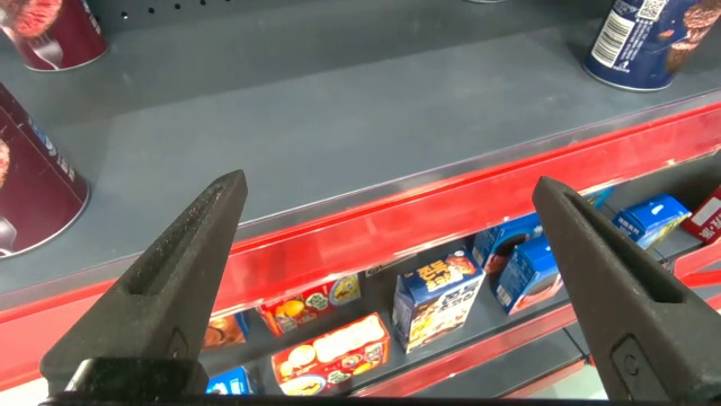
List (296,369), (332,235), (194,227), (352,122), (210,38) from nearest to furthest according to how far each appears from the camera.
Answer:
(194,227)
(332,235)
(352,122)
(210,38)
(296,369)

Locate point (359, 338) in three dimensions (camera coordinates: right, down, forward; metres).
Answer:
(-0.002, 0.175, 0.489)

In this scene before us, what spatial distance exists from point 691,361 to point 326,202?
171 mm

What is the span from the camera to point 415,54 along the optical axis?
328 millimetres

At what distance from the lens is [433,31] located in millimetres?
357

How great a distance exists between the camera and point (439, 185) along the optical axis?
9.08 inches

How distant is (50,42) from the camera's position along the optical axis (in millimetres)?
301

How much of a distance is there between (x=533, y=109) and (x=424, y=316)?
307 millimetres

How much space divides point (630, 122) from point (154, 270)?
31.6 centimetres

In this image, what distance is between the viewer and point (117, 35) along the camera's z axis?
357 millimetres

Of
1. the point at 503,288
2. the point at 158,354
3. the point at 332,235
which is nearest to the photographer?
the point at 158,354

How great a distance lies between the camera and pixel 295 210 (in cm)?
21.1

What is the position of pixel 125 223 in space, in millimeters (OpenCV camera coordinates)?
(-134, 9, 206)

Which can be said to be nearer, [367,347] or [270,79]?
[270,79]

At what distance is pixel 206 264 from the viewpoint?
9.7 cm

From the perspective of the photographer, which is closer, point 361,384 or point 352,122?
point 352,122

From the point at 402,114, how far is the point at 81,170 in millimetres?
219

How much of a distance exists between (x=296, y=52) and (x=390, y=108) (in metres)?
0.119

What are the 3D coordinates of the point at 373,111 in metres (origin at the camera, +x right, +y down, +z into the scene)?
(0.009, -0.072, 0.273)

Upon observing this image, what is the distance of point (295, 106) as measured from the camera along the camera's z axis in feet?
0.912

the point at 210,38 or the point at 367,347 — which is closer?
the point at 210,38

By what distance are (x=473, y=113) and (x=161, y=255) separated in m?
0.238

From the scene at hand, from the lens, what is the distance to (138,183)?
0.227 m
